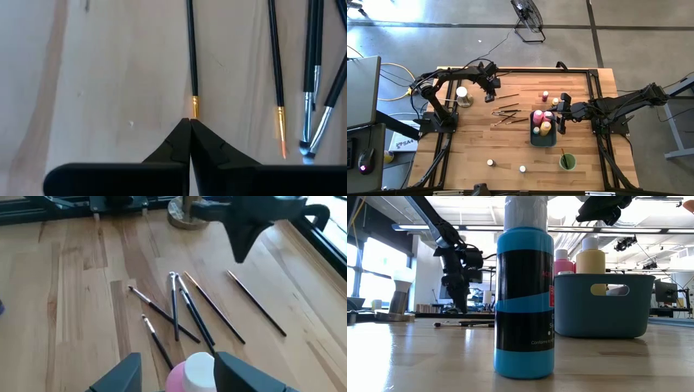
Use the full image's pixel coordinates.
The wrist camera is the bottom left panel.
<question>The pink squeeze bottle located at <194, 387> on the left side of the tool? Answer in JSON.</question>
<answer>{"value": false}</answer>
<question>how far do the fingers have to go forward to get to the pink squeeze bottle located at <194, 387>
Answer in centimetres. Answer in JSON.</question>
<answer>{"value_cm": 5.1}</answer>
